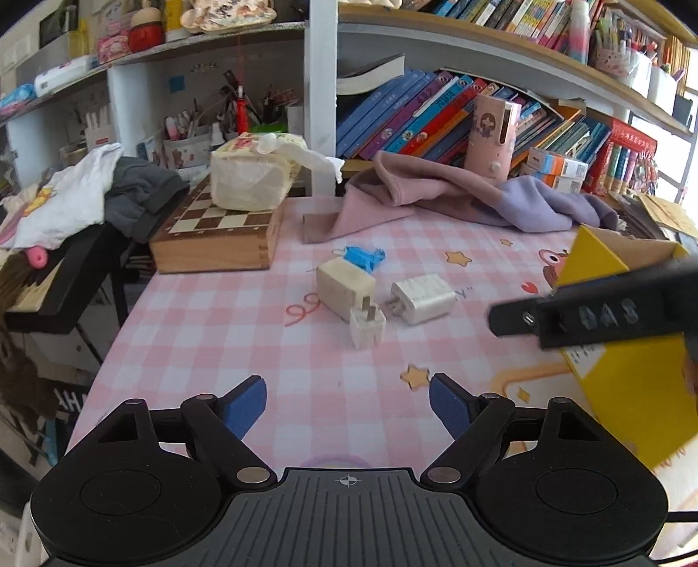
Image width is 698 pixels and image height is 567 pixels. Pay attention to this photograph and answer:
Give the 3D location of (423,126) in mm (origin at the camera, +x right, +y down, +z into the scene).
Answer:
(138, -328, 540)

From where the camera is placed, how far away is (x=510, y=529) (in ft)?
0.136

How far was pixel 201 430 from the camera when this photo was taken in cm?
7.5

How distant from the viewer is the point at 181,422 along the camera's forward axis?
8.3 cm

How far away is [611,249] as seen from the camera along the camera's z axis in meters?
0.267

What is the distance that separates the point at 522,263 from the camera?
0.410m

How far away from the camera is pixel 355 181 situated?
0.504 m

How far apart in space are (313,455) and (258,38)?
73.3cm

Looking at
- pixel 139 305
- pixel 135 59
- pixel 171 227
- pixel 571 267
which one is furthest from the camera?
pixel 135 59

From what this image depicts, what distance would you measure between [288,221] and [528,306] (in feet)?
1.274

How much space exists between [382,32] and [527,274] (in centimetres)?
49.6

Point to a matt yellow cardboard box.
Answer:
[633,380]

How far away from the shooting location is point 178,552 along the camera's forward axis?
0.036 meters

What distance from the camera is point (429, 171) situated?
456 millimetres

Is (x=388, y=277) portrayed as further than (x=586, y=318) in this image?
Yes

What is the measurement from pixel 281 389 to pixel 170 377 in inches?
4.02

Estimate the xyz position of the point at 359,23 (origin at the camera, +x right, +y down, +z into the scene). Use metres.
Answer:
(0.016, -0.493, 0.422)

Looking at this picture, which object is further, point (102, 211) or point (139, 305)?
point (102, 211)
